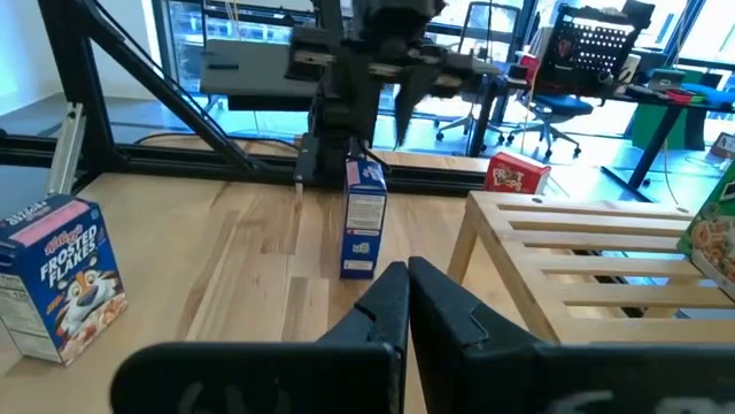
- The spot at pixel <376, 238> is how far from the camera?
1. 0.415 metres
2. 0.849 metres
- 1
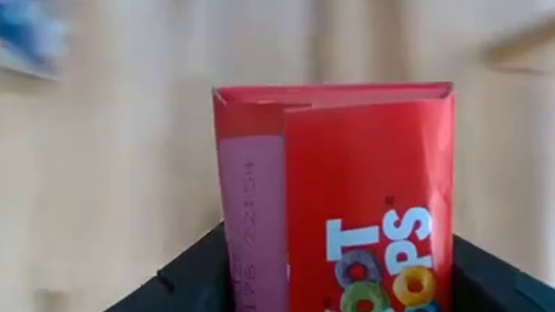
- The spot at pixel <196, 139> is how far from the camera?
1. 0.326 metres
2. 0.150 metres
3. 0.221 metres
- 1
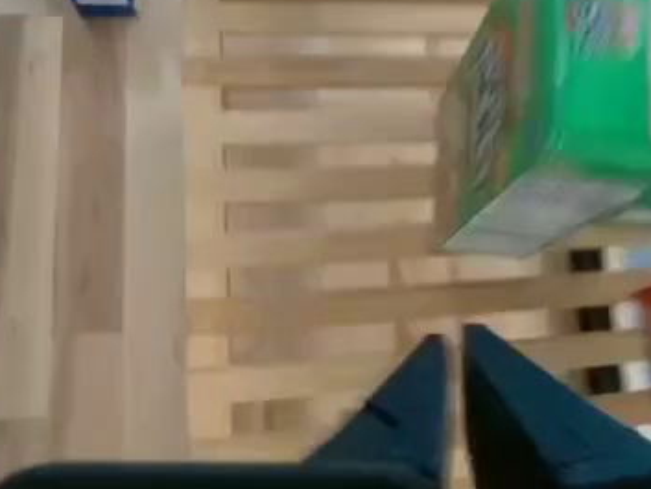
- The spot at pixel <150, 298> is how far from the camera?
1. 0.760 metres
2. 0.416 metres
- 2
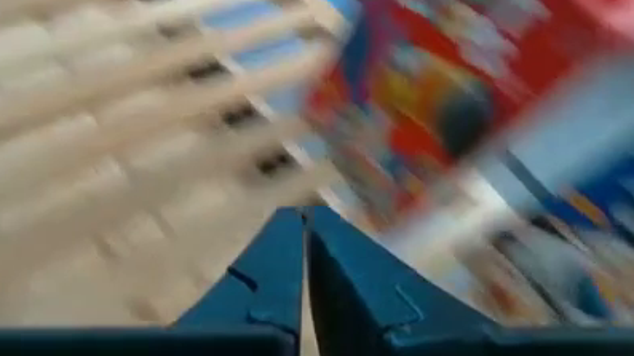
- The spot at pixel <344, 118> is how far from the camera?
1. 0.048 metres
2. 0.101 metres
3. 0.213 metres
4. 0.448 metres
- 3
